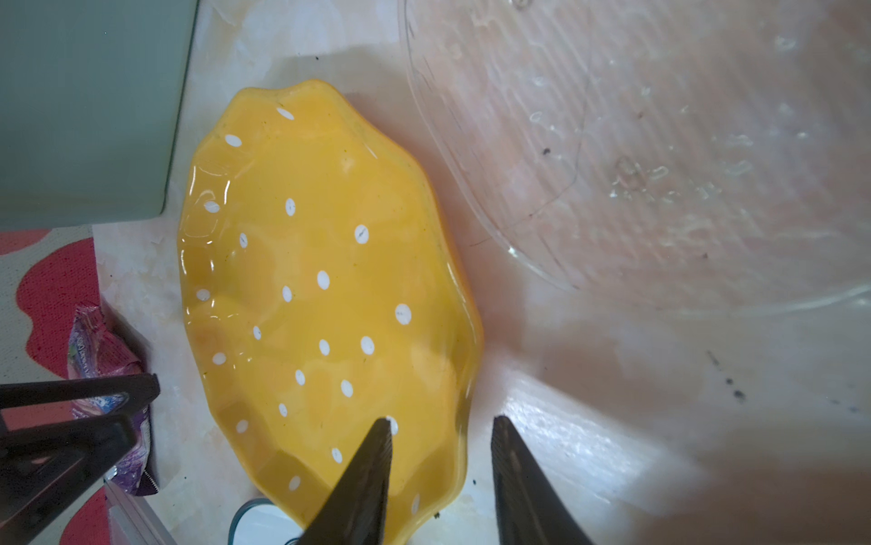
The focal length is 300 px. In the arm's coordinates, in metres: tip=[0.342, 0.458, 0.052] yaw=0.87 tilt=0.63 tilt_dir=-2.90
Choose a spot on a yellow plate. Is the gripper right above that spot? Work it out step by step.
Yellow plate: pixel (334, 322)
Going straight down, the gripper lands at: (459, 407)
Offset right in the image ≈ -0.071 m
Offset up in the image ≈ 0.016 m
Image right, in the arm's axes = (cos(yaw), sin(yaw)) = (cos(0.87), sin(0.87)) = (0.645, 0.764)
Image up, in the arm's axes = (-sin(yaw), cos(yaw)) = (-0.764, 0.645)
Move = offset right · image right + offset up · image up = -0.071 · (0.645, 0.764) + 0.016 · (-0.764, 0.645) = (-0.058, -0.044) m
Target = tip + move = (0.342, 0.458) + (-0.058, -0.044) = (0.284, 0.414) m
Length of the move = √((-0.058)² + (-0.044)²) = 0.073 m
Lined up (within 0.02 m)? 0.073 ≥ 0.02, so no
